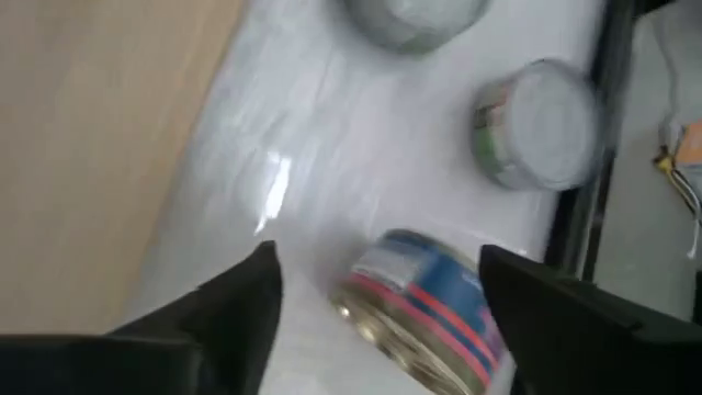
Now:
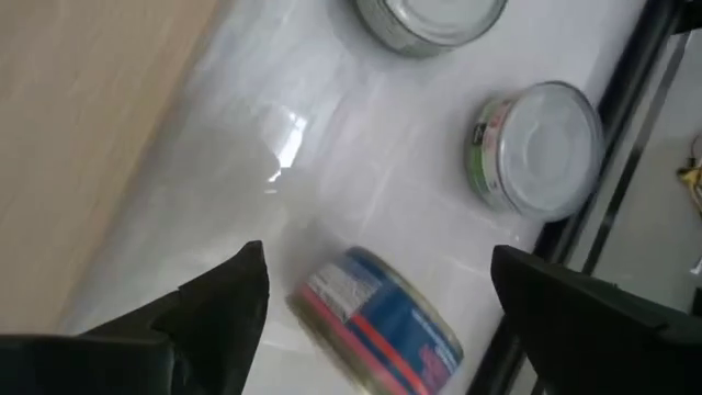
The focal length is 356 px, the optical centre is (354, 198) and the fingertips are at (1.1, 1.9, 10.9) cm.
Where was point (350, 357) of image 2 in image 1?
[408, 323]
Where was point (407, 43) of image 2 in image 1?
[408, 36]
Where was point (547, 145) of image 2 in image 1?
[550, 119]
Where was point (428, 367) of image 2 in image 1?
[484, 323]
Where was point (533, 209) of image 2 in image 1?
[547, 180]
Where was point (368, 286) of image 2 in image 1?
[415, 259]
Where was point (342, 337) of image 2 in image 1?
[399, 307]
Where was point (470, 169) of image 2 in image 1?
[478, 152]
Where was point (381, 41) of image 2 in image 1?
[379, 39]
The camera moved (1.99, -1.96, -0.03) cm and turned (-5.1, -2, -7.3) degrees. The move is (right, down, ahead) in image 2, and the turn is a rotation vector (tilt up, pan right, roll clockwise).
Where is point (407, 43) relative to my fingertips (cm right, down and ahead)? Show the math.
Same point in image 1: (408, 36)
Lens distortion: small
With the camera's turn undone = (408, 36) rotated by (5.1, 2, 7.3) degrees = (447, 4)
Disparity in x = 447 − 407 = 40 px
Pixels from centre = 447 − 354 = 93 px
Depth = (focal length × move right − pixels from centre × move ahead) / disparity = (356 × 1.99 − 93 × (-0.03)) / 40 = (708.44 − (-2.79)) / 40 = 711.23 / 40 = 17.8 cm
Right of the camera = (x − centre x) × depth / focal length = (407 − 354) × 17.8 / 356 = 2.7 cm
Down from the camera = (y − centre y) × depth / focal length = (43 − 198) × 17.8 / 356 = -7.8 cm
Offset = (right, down, depth) − fingertips = (2.7, -7.8, 17.8) − (1.1, 1.9, 10.9) = (1.6, -9.7, 6.9) cm
Between the fingers? no
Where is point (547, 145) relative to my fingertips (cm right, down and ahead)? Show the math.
Same point in image 1: (550, 119)
Lens distortion: small
With the camera's turn undone = (550, 119) rotated by (5.1, 2, 7.3) degrees = (582, 111)
Disparity in x = 582 − 547 = 35 px
Pixels from centre = 582 − 354 = 228 px
Depth = (focal length × move right − pixels from centre × move ahead) / disparity = (356 × 1.99 − 228 × (-0.03)) / 35 = (708.44 − (-6.84)) / 35 = 715.28 / 35 = 20.4 cm
Right of the camera ≈ 11.2 cm
Down from the camera ≈ -3.1 cm
Offset = (right, down, depth) − fingertips = (11.2, -3.1, 20.4) − (1.1, 1.9, 10.9) = (10.1, -5.0, 9.5) cm
Between the fingers? no
